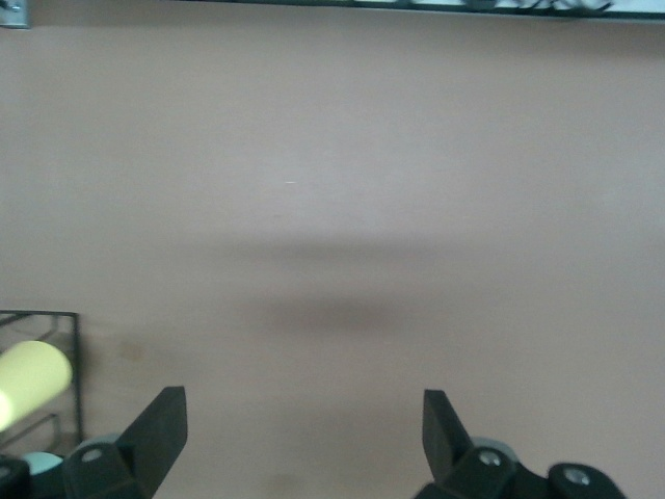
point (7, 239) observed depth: 53.4 centimetres
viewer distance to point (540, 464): 56.8 centimetres
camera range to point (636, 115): 51.7 centimetres
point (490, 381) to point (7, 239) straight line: 68.4 centimetres
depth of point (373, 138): 52.0 centimetres
